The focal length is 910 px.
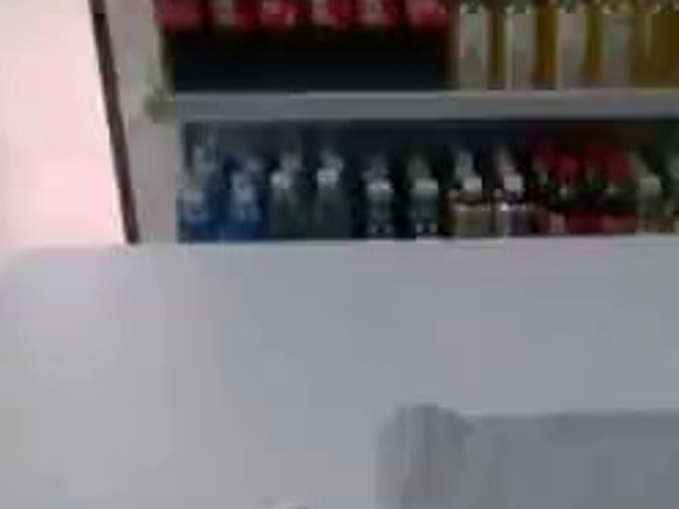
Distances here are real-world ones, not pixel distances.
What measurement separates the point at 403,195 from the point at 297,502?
3.699 feet

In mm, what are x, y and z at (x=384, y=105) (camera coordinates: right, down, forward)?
(71, -220, 1359)

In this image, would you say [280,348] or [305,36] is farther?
[305,36]

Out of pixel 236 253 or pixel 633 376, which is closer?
pixel 633 376

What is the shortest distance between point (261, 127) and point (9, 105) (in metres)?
0.755

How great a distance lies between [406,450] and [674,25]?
1120 millimetres

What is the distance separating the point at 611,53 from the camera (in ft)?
4.429

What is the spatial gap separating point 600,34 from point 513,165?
0.862 feet

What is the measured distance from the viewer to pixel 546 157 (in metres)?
1.472

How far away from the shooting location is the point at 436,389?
47.9 cm

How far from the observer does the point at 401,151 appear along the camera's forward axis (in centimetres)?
160.2

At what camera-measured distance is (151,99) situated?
1402 mm

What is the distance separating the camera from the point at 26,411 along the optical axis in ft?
1.582

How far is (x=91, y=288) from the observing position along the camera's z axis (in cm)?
61.8

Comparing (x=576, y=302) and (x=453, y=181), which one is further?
(x=453, y=181)

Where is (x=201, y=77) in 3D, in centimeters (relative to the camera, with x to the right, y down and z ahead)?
(-20.3, -26.4, 141.4)

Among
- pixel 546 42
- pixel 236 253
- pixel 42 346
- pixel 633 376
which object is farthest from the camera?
pixel 546 42

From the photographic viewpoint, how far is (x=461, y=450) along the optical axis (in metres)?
0.429

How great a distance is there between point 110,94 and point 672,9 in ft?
2.713

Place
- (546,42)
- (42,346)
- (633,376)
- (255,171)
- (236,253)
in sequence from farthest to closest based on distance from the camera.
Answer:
(255,171) > (546,42) > (236,253) > (42,346) > (633,376)

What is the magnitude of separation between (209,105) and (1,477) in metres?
1.004

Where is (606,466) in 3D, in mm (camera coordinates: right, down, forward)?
(126, 100, 409)

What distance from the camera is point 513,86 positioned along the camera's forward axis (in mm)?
1378
